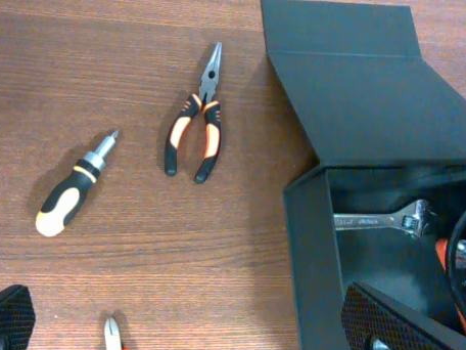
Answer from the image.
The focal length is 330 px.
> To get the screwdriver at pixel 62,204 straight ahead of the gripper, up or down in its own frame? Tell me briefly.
It's down in the gripper's frame.
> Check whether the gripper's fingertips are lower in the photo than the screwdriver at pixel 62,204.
Yes.
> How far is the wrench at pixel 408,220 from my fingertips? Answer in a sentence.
Right now, the wrench at pixel 408,220 is 13.4 in from the gripper tips.
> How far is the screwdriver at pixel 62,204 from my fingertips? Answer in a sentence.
Right now, the screwdriver at pixel 62,204 is 8.8 in from the gripper tips.
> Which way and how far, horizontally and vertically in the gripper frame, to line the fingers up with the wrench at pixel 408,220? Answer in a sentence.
It's 9.1 in right and 4.5 in down in the gripper's frame.
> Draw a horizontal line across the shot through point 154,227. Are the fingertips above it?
No.
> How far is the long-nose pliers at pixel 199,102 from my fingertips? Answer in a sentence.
Right now, the long-nose pliers at pixel 199,102 is 10.9 in from the gripper tips.
